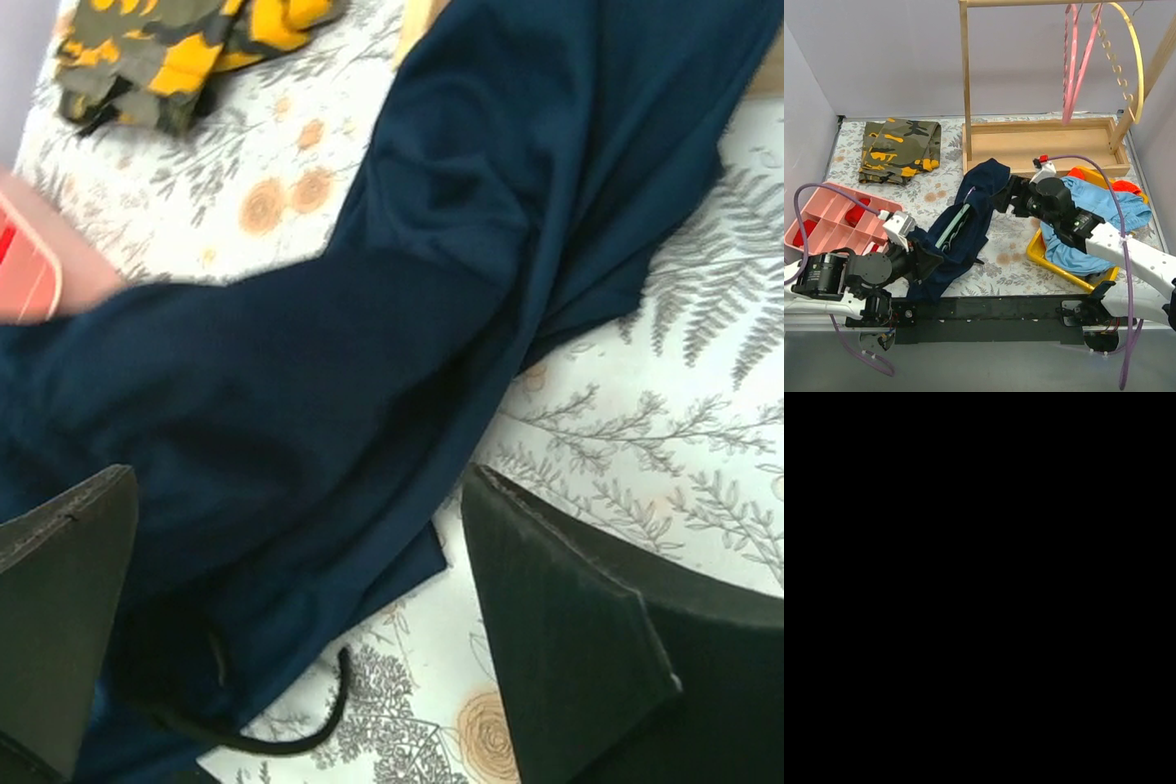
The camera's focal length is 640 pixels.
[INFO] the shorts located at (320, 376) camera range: 0.209m
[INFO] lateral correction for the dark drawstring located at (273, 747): 0.014m to the left
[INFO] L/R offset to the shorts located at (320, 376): 0.006m to the right
